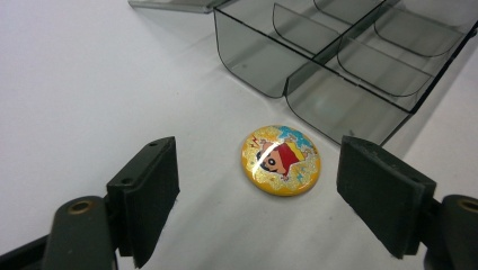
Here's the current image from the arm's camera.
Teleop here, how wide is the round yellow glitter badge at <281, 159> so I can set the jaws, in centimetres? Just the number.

4.3

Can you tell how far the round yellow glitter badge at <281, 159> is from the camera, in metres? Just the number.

0.133

